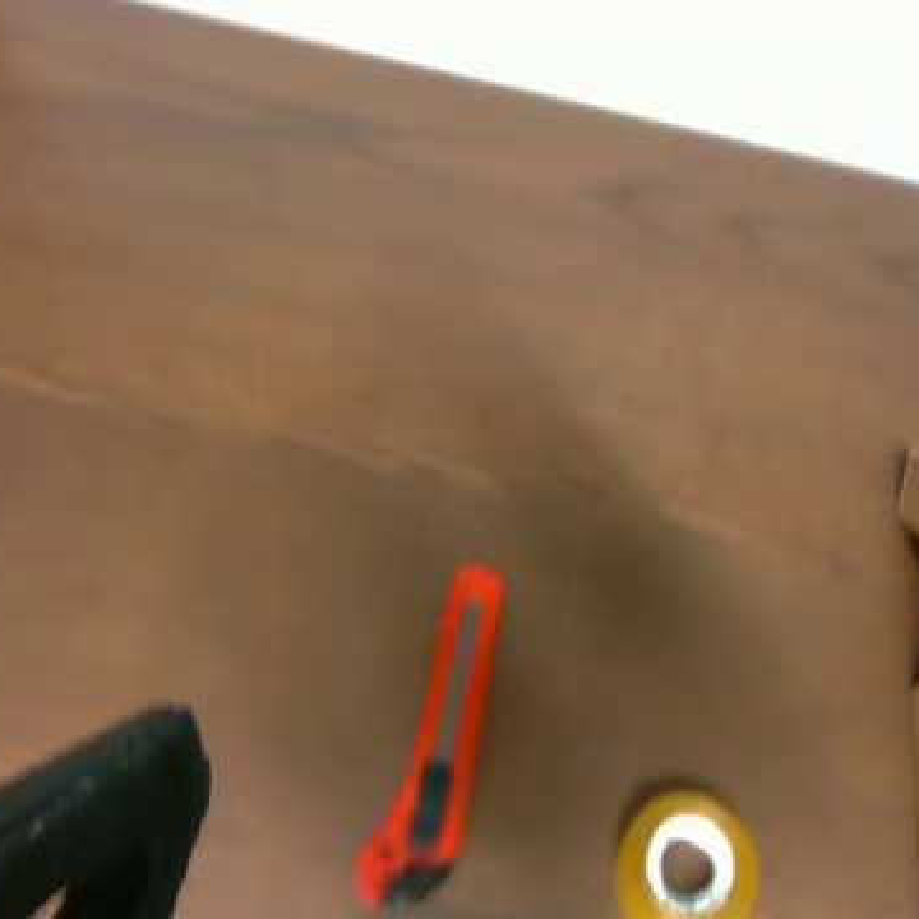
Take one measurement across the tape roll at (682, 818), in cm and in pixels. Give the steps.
Actual size: about 5.5 cm
Edge pixels: (619, 855), (754, 855)
Size in the image = 754 - 619 = 135 px
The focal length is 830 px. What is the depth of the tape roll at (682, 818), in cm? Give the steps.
Depth = focal length * actual size / size in the image = 830 * 5.5 / 135 = 33.8 cm
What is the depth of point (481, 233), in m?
0.53
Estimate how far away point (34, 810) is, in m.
0.07
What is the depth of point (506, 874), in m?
0.34
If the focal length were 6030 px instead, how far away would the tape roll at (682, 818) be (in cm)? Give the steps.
Depth = focal length * actual size / size in the image = 6030 * 5.5 / 135 = 245.7 cm
